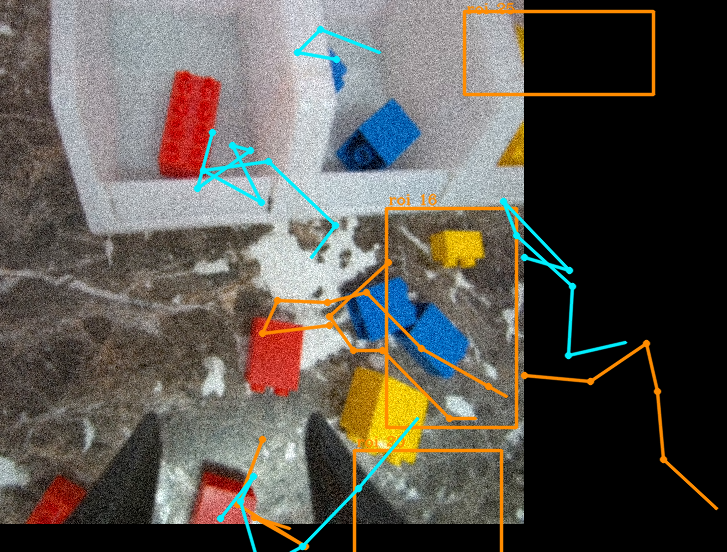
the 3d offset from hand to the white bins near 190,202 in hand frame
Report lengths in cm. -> Shift 2.2 cm left, 4.0 cm up and 10.4 cm forward.
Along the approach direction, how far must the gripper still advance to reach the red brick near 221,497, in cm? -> It's 3.3 cm.
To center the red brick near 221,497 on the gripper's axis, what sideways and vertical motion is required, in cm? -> Go 0.4 cm left and 10.0 cm down.
